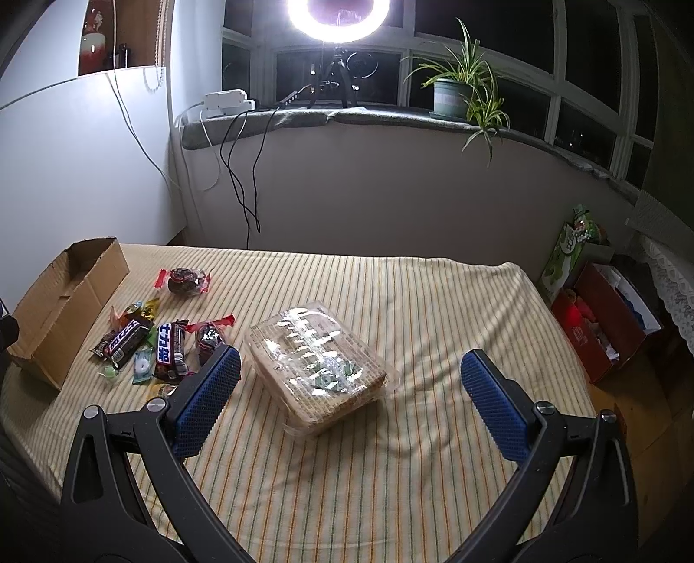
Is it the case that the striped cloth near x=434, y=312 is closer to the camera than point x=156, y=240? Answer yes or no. Yes
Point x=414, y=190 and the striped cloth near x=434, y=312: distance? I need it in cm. 41.2 centimetres
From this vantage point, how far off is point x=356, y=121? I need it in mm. 538 millimetres
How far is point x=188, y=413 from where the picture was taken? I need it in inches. 2.4 inches
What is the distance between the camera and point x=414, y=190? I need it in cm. 62.1 centimetres
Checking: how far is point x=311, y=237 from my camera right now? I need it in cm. 71.8 centimetres
